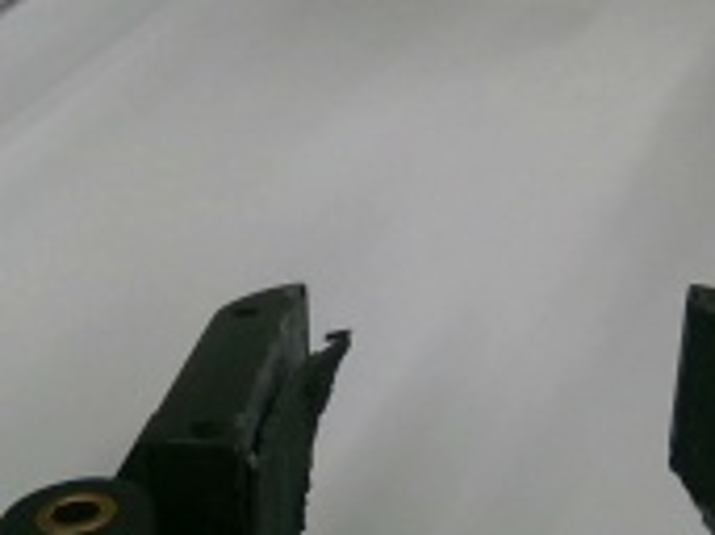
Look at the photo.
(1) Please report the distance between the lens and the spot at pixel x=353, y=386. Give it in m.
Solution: around 0.206 meters
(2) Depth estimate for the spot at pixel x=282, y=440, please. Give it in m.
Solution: around 0.087 meters
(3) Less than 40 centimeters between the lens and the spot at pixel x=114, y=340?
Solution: yes
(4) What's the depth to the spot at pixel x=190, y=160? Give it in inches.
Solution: around 9.5 inches
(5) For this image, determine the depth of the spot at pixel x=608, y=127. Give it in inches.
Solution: around 10.3 inches
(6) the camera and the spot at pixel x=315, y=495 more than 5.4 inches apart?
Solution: yes
